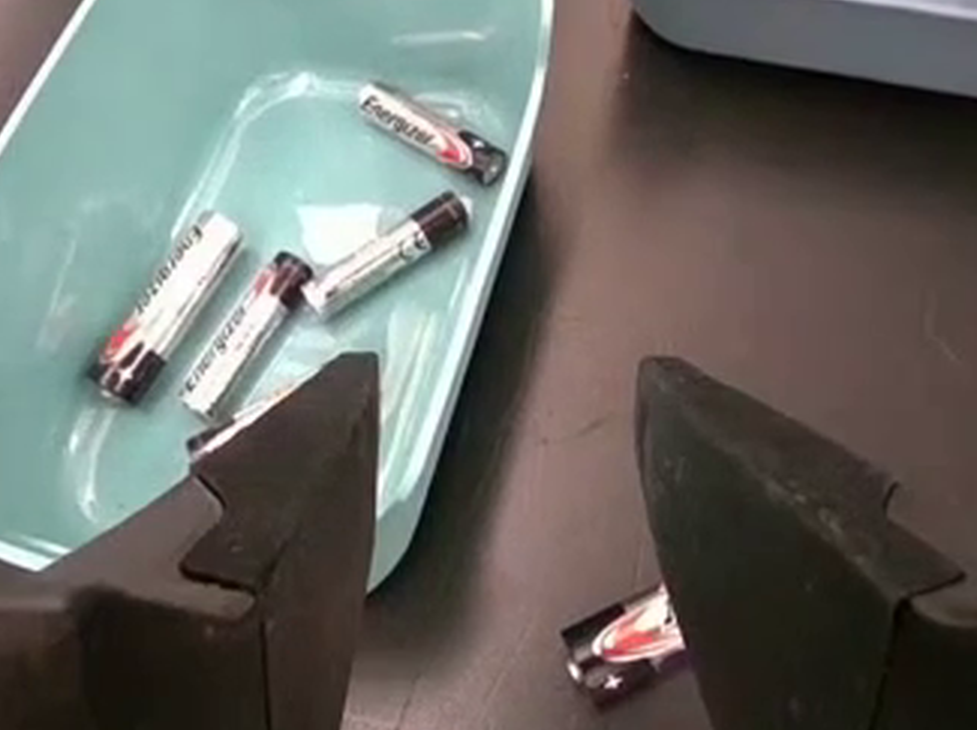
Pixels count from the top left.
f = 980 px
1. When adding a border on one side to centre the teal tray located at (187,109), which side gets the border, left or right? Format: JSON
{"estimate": "left"}
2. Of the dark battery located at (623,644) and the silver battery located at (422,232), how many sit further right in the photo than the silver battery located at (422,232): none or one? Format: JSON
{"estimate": "one"}
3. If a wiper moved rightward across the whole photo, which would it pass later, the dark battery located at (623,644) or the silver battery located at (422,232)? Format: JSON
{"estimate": "the dark battery"}
